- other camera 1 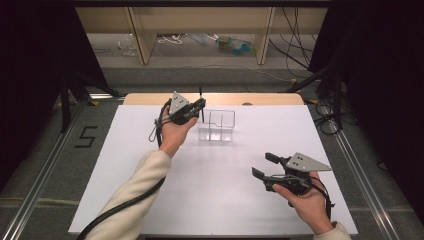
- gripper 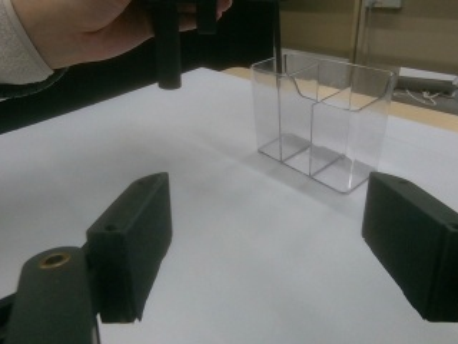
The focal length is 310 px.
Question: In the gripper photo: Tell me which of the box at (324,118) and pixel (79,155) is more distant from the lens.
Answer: pixel (79,155)

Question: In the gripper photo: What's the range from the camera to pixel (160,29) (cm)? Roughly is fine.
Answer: 28

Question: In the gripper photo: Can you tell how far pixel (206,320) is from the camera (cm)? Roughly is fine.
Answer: 20

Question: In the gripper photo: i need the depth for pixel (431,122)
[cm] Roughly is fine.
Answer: 43

